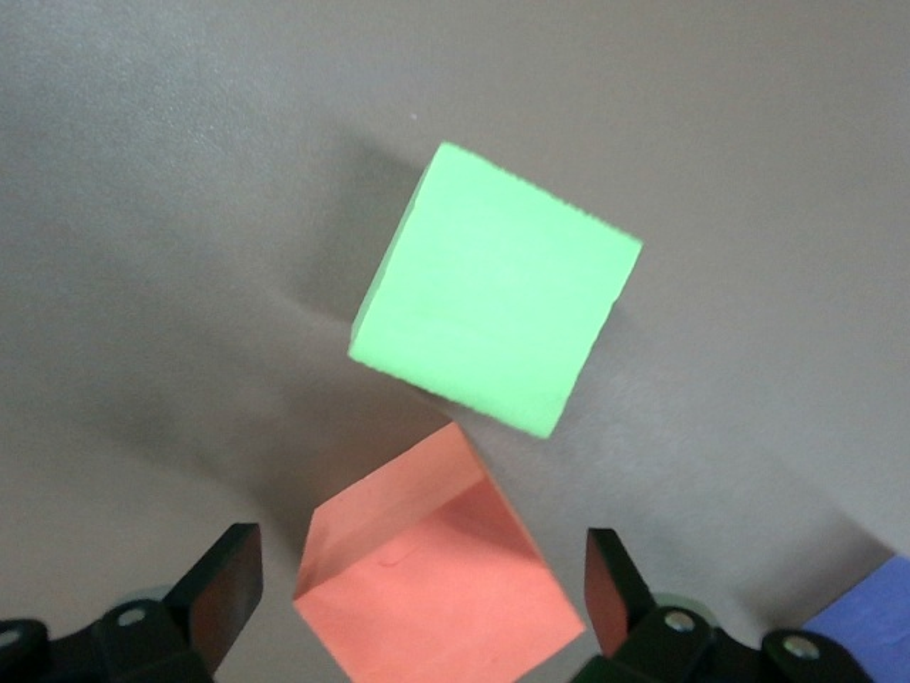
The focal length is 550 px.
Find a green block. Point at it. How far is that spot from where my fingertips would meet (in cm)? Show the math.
Where the fingertips would meet: at (424, 556), depth ≈ 16.4 cm
Green block: at (491, 285), depth ≈ 14.4 cm
Ahead = object depth − fingertip depth = 14.4 − 16.4 = -2.0 cm
Right of the fingertips ≈ 1.9 cm
Down from the fingertips ≈ -7.8 cm
Total distance = √(ahead² + right² + down²) = √((-2.0)² + 1.9² + (-7.8)²) = 8.3 cm
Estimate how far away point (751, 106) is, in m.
0.213
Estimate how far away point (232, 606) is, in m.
0.133
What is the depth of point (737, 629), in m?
0.242
